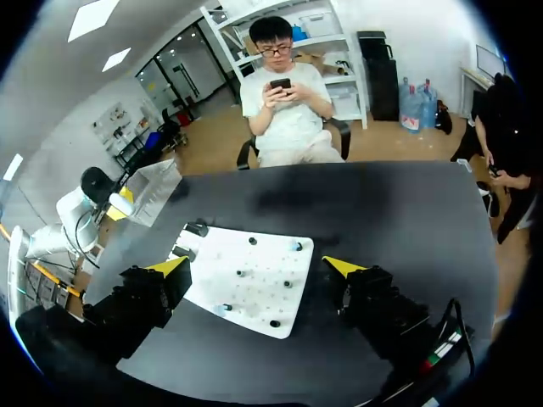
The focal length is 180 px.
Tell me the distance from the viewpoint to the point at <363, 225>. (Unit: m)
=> 0.252 m
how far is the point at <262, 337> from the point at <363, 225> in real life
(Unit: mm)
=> 229 mm
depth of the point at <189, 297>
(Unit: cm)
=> 27.5 cm
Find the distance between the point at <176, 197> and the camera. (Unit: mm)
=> 525 mm
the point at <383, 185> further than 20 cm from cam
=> yep
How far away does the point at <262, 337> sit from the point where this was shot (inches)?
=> 7.8 in
